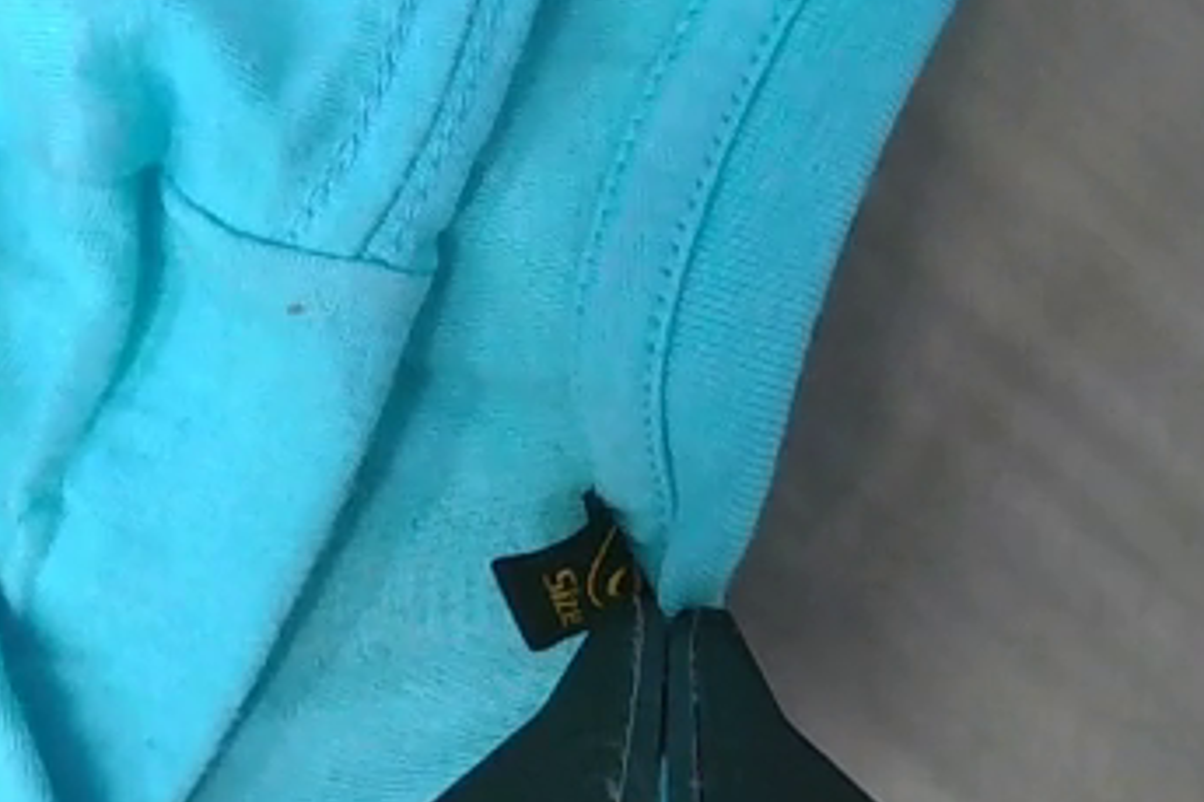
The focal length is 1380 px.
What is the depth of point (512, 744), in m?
0.100
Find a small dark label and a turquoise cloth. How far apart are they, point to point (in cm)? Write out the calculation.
Small dark label: at (561, 590), depth ≈ 14.1 cm
Turquoise cloth: at (218, 120), depth ≈ 12.6 cm
Difference in the image plane ≈ 5.4 cm
Depth difference = 14.1 − 12.6 = 1.5 cm
Total distance = √(difference in the image plane² + depth difference²) = √(5.4² + 1.5²) = 5.6 cm
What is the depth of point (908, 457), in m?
0.148
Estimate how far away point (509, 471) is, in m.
0.144
